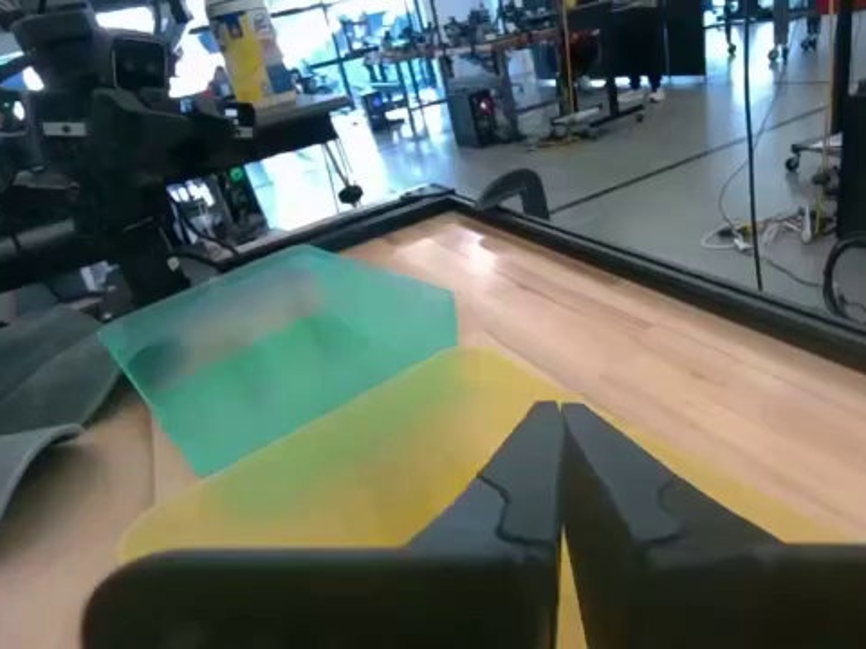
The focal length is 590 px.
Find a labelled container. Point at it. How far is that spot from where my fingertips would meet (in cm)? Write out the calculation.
Where the fingertips would meet: pixel (566, 427), depth ~ 10.9 cm
Labelled container: pixel (262, 87), depth ~ 109.9 cm
Forward = object depth - fingertip depth = 109.9 - 10.9 = 99.0 cm
Right of the fingertips ~ -47.7 cm
Down from the fingertips ~ -47.2 cm
Distance = sqrt(forward**2 + right**2 + down**2) = sqrt(99.0**2 + (-47.7)**2 + (-47.2)**2) = 119.6 cm
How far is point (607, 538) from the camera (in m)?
0.074
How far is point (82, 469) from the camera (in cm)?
41.4
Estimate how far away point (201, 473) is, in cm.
38.0
